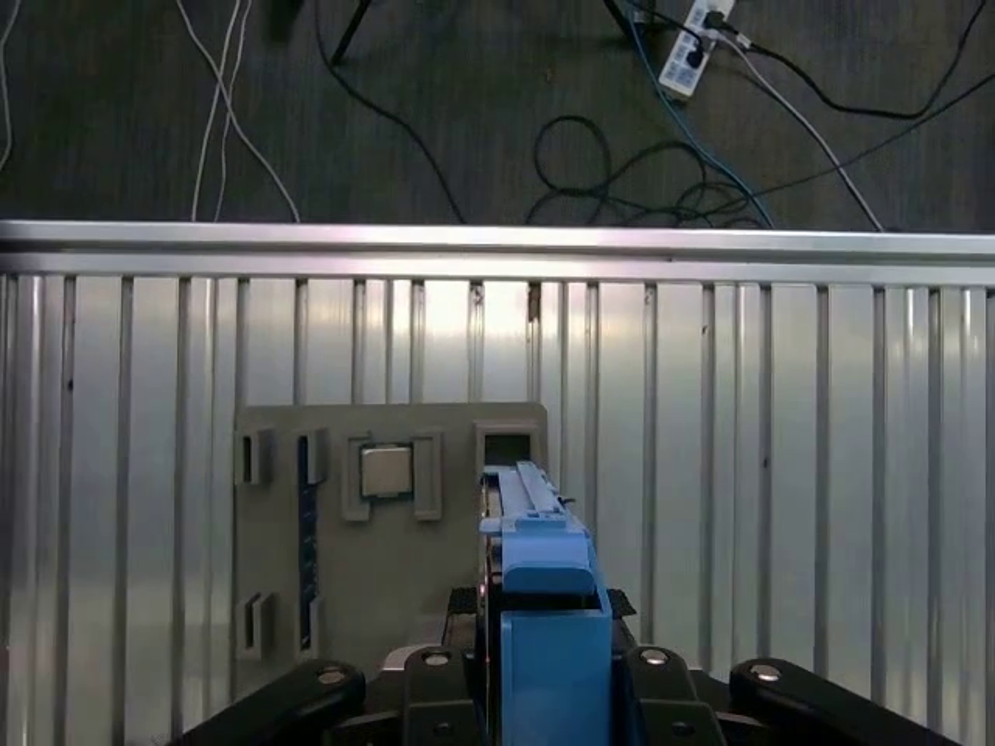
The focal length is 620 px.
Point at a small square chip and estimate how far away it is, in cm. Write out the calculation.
Location: (384, 471)
Opposite edges: (361, 470), (412, 470)
Span in pixels = 412 - 361 = 51 px
Real span ≈ 3.3 cm
Depth = focal length · real span / span in pixels = 620 · 3.3 / 51 = 40.1 cm
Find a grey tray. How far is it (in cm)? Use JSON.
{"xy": [282, 623], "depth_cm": 40.5}
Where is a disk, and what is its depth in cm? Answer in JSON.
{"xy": [544, 597], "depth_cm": 12.4}
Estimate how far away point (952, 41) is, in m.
1.289
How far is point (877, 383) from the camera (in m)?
0.426
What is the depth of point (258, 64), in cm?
127.4
